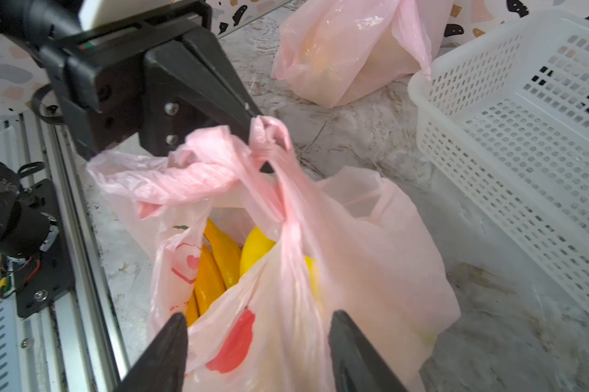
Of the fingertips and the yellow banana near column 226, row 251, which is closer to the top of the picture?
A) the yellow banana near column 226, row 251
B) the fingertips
A)

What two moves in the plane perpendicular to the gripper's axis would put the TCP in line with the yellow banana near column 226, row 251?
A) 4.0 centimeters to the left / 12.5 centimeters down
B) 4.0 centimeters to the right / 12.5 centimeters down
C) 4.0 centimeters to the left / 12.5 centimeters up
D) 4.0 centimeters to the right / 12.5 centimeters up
A)

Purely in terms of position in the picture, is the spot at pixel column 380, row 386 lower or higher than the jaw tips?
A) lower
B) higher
A)

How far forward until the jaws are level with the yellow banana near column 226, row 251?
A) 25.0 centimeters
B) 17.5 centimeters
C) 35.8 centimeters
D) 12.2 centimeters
B)

